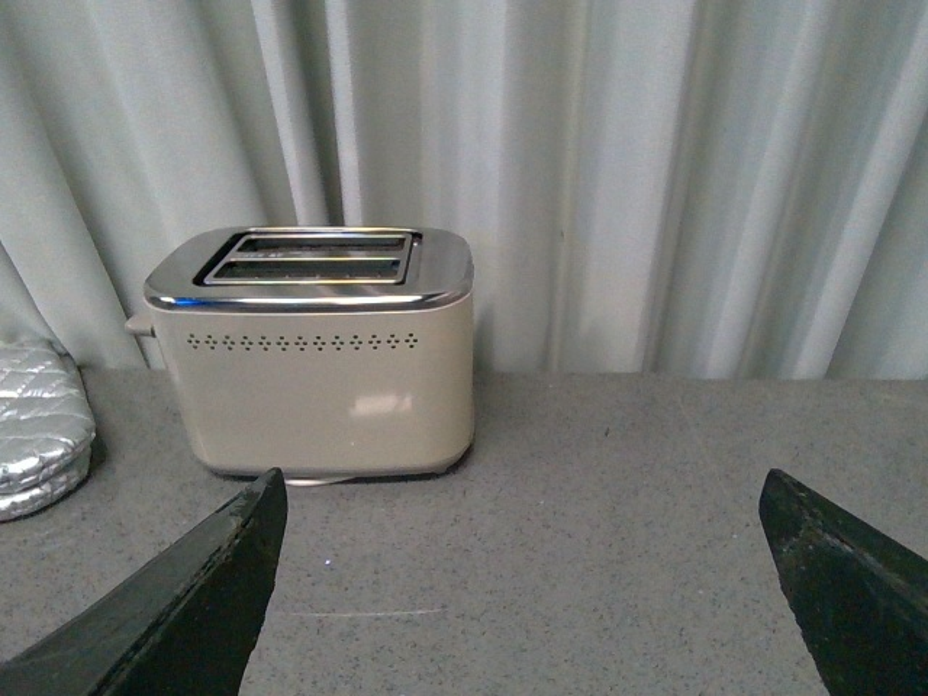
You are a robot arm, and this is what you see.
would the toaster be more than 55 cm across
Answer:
No.
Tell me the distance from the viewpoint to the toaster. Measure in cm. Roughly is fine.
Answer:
43 cm.
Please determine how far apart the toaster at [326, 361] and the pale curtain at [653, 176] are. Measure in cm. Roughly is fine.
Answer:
35 cm.
